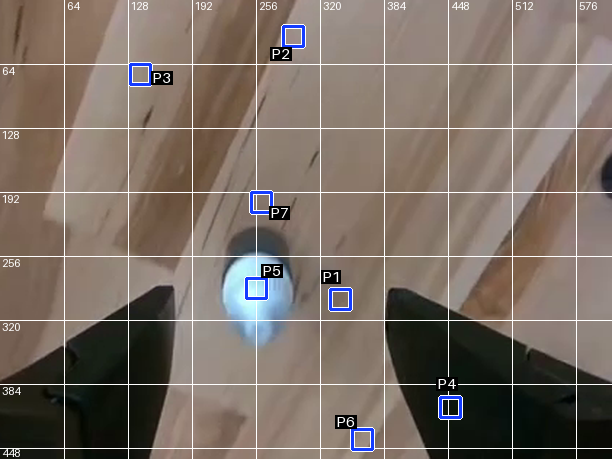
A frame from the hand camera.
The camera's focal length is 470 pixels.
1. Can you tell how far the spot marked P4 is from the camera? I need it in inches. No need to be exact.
3 inches.
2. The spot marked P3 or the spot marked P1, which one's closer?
The spot marked P3.
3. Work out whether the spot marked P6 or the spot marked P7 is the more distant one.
The spot marked P6.
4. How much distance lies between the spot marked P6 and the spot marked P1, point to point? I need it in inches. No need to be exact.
2 inches.
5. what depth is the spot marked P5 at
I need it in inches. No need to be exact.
4 inches.
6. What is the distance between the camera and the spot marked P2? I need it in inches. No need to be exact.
5 inches.
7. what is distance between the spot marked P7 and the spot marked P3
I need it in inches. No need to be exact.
2 inches.
